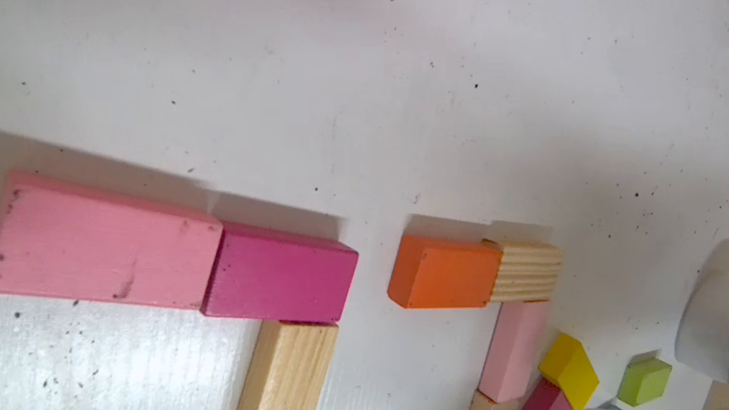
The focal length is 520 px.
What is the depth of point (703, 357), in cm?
48.7
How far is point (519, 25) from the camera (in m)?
0.25
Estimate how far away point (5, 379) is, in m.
0.15
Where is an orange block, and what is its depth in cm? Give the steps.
Location: (445, 273)
Opposite edges: (441, 307), (448, 240)
Size in the image = √((448 − 441)² + (307 − 240)²) = 67 px
Real size ≈ 3.1 cm
Distance = focal length × real size ÷ size in the image = 520 × 3.1 ÷ 67 = 24.1 cm
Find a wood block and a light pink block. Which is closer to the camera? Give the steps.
Wood block: pixel (280, 389), depth ≈ 20.2 cm
Light pink block: pixel (522, 316), depth ≈ 29.5 cm
Comparison: 20.2 < 29.5
Closer to the camera: wood block
